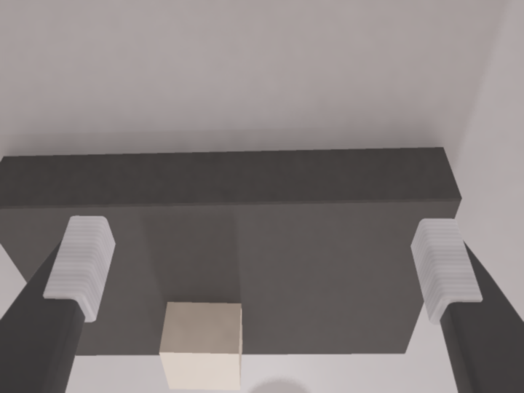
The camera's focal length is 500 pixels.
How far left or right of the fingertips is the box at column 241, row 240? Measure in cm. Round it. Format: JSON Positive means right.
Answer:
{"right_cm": -1}
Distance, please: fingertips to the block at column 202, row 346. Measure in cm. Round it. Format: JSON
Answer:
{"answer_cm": 12}
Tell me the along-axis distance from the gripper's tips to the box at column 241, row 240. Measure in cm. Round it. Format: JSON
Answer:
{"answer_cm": 5}
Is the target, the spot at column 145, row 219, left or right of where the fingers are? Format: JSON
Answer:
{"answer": "left"}
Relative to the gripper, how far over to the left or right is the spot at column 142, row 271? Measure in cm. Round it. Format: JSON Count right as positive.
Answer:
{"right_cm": -5}
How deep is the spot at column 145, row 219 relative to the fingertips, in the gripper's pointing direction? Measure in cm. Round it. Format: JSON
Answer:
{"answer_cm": 5}
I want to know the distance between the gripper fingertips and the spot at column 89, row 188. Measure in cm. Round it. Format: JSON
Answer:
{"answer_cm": 10}
